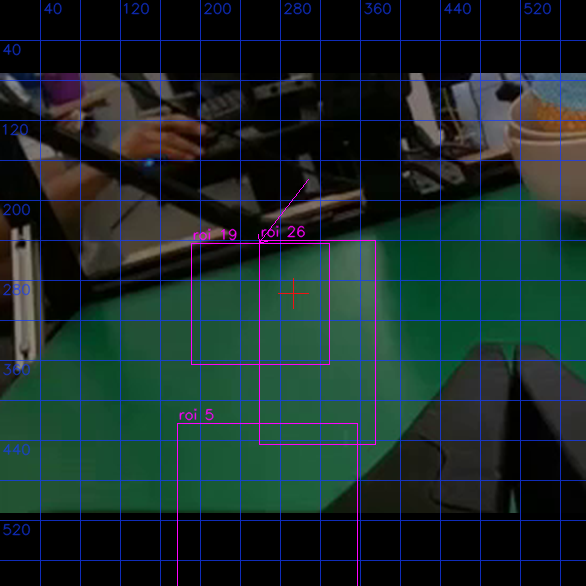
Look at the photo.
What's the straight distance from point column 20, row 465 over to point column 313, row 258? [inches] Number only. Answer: 12.2
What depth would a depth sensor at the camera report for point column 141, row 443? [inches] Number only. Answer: 19.2
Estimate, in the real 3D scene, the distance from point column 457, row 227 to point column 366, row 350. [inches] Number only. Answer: 8.4
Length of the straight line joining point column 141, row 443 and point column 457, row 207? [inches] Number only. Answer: 15.3
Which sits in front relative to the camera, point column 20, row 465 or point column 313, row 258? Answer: point column 20, row 465
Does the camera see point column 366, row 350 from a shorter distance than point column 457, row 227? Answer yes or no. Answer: yes
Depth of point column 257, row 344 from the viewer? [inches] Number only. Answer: 22.2
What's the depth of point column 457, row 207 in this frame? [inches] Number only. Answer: 27.5
